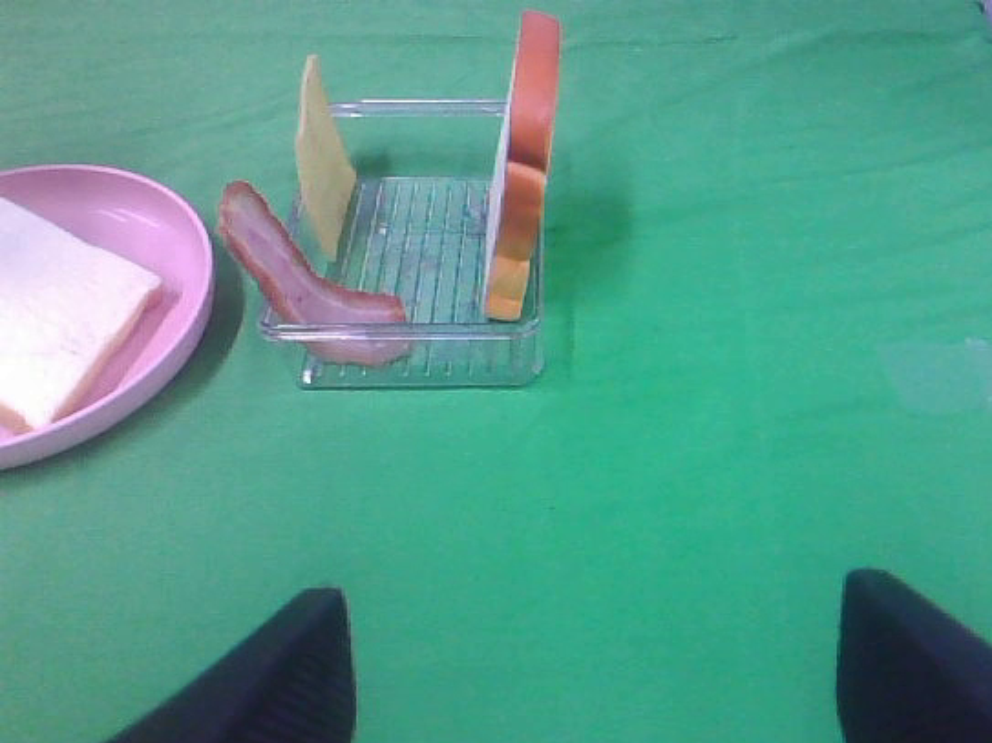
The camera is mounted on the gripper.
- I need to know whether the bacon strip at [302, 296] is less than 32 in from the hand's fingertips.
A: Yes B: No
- A
